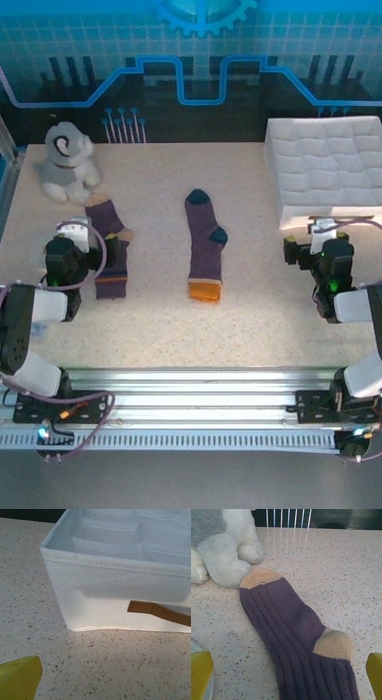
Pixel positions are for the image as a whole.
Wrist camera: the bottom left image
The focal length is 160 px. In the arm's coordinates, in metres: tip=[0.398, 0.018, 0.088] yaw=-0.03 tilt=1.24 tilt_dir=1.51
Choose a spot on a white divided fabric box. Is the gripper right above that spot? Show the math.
White divided fabric box: pixel (120, 592)
Where the gripper would land: (110, 698)
Gap right in the image ≈ 0.002 m
Gap up in the image ≈ 0.069 m
Image right, in the arm's axes = (cos(yaw), sin(yaw)) = (cos(-0.03), sin(-0.03)) = (1.000, -0.030)
Image up, in the arm's axes = (-sin(yaw), cos(yaw)) = (0.030, 1.000)
Move = gap right × image right + gap up × image up = 0.002 × (1.000, -0.030) + 0.069 × (0.030, 1.000) = (0.004, 0.069) m
Goal = tip + move = (0.398, 0.018) + (0.004, 0.069) = (0.402, 0.087) m
Distance to move = √(0.004² + 0.069²) = 0.069 m
Lined up (within 0.02 m)? 0.069 ≥ 0.02, so no
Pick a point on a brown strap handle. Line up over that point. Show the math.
Brown strap handle: pixel (179, 616)
Where the gripper would land: (110, 698)
Gap right in the image ≈ 0.063 m
Gap up in the image ≈ 0.061 m
Image right, in the arm's axes = (cos(yaw), sin(yaw)) = (cos(-0.03), sin(-0.03)) = (1.000, -0.030)
Image up, in the arm's axes = (-sin(yaw), cos(yaw)) = (0.030, 1.000)
Move = gap right × image right + gap up × image up = 0.063 × (1.000, -0.030) + 0.061 × (0.030, 1.000) = (0.065, 0.059) m
Goal = tip + move = (0.398, 0.018) + (0.065, 0.059) = (0.463, 0.077) m
Distance to move = √(0.065² + 0.059²) = 0.088 m
Lined up before moving (within 0.02 m)? 0.088 ≥ 0.02, so no
